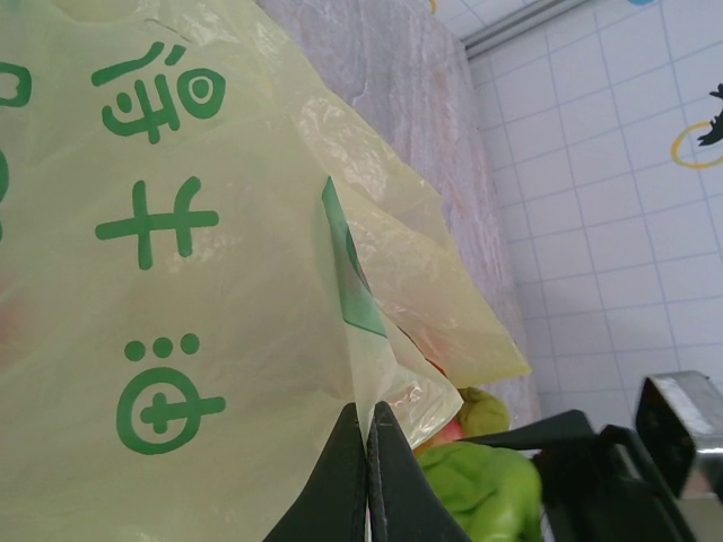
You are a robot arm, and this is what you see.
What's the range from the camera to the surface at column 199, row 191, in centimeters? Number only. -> 19.3
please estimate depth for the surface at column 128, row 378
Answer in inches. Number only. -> 6.8
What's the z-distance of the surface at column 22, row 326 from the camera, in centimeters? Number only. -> 16.9
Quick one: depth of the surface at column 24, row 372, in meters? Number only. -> 0.169
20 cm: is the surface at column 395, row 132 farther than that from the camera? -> yep
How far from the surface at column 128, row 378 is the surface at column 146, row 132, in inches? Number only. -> 4.1
